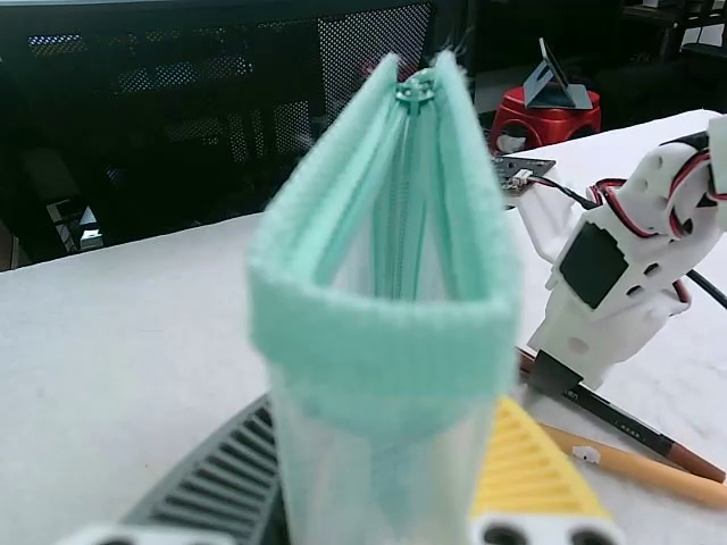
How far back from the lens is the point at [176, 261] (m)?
about 0.427 m
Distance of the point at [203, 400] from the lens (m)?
about 0.310 m
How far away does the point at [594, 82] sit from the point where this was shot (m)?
about 1.841 m
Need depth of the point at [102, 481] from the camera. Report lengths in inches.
about 10.6 in
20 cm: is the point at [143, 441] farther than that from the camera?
yes
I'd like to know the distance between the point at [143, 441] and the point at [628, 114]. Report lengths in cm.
about 196.6 cm
